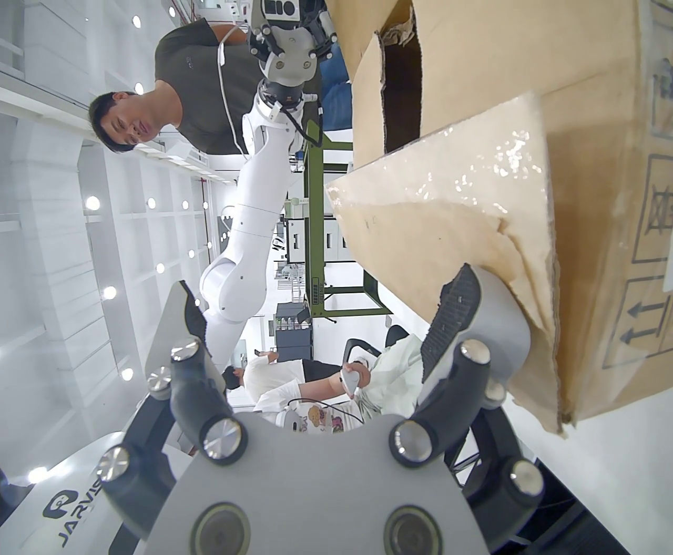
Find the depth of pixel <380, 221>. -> About 180 mm
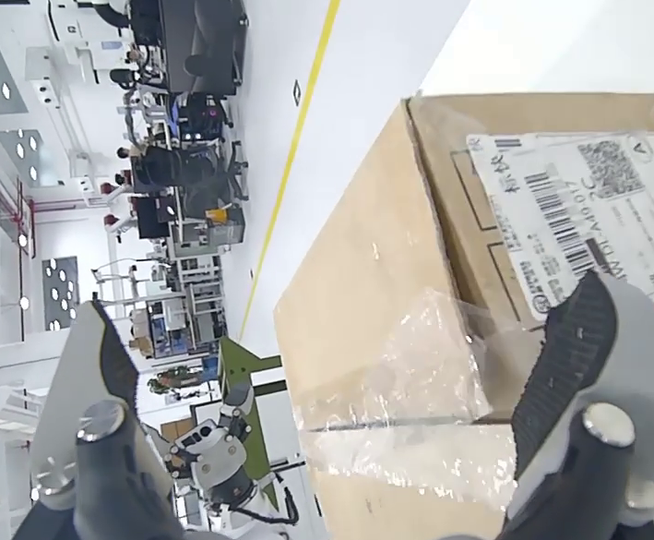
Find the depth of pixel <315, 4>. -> About 1941 mm
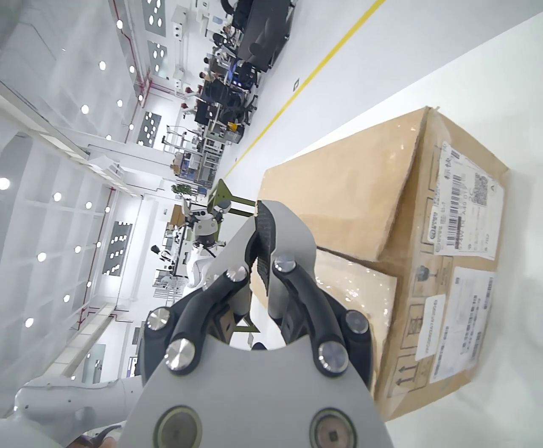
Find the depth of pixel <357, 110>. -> About 1157 mm
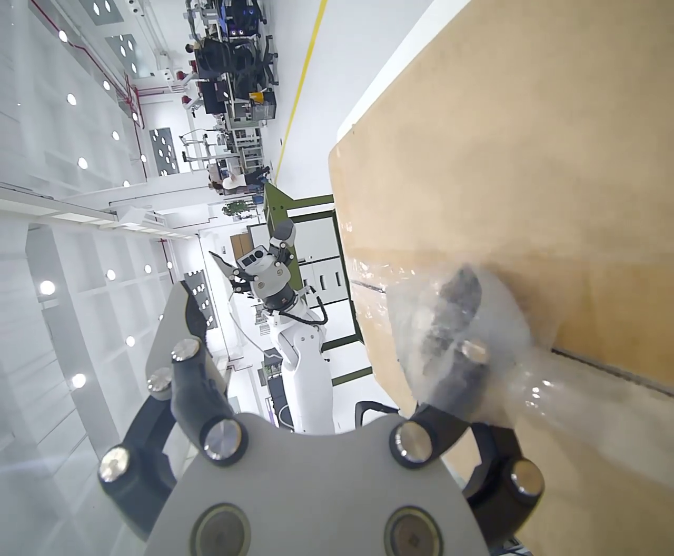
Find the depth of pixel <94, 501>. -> About 3414 mm
